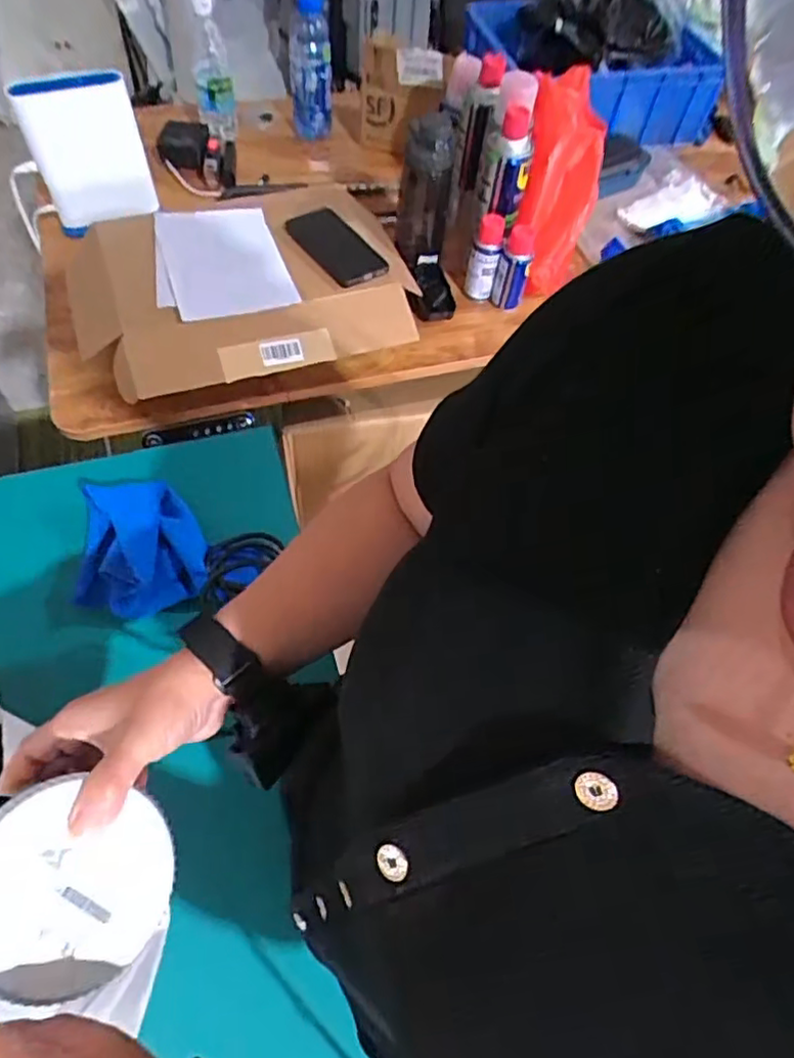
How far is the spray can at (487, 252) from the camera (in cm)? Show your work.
Endpoints: (496, 214), (474, 301)
Physical size ≈ 13.0 cm
Size in pixels = √((496 − 474)² + (301 − 214)²) = 90 px
Focal length ≈ 630 px
Depth = focal length × physical size / size in pixels = 630 × 13.0 / 90 = 91.0 cm
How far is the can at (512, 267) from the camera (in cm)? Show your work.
Endpoints: (524, 224), (502, 310)
Physical size ≈ 12.7 cm
Size in pixels = √((524 − 502)² + (310 − 224)²) = 89 px
Depth = focal length × physical size / size in pixels = 630 × 12.7 / 89 = 89.9 cm
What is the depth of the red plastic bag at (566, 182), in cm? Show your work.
Endpoints: (580, 66), (543, 298)
Physical size ≈ 33.4 cm
Size in pixels = √((580 − 543)² + (298 − 66)²) = 235 px
Depth = focal length × physical size / size in pixels = 630 × 33.4 / 235 = 89.5 cm
